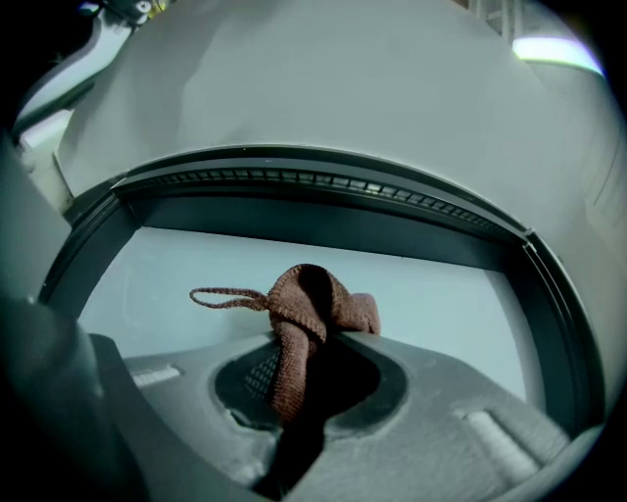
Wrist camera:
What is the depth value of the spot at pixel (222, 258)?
It's roughly 16.0cm from the lens.
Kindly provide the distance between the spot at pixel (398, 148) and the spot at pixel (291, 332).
I get 24.8cm.
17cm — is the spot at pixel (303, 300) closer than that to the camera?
Yes
